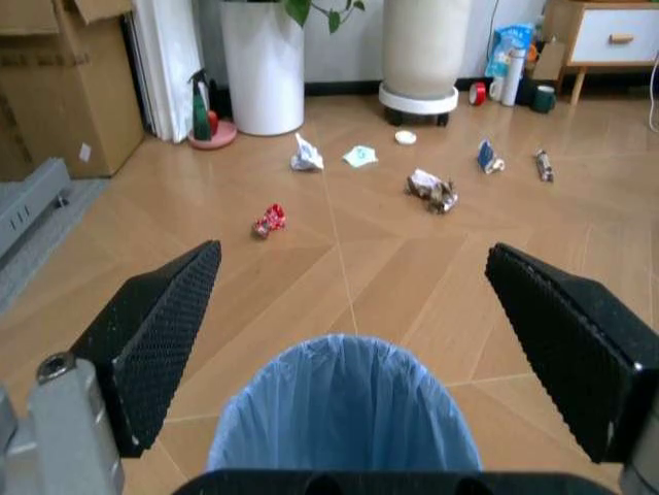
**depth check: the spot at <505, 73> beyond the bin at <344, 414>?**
Yes

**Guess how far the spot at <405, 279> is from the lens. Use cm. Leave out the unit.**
85

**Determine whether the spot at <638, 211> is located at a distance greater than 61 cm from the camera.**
Yes

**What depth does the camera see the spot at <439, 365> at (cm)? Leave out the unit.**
67

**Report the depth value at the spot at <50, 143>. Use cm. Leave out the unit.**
115

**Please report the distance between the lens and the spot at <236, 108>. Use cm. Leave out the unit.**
152

